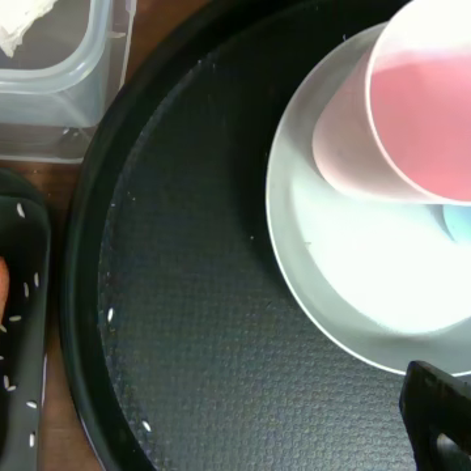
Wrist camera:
Which is farther from the fingertips of the gripper in this image, the shallow black tray at pixel x=30, y=301 or the plate at pixel x=395, y=301?
Answer: the plate
Compare the tissue at pixel x=22, y=20 and the round black tray at pixel x=174, y=263: which one is closer to the gripper's fingertips?
Answer: the round black tray
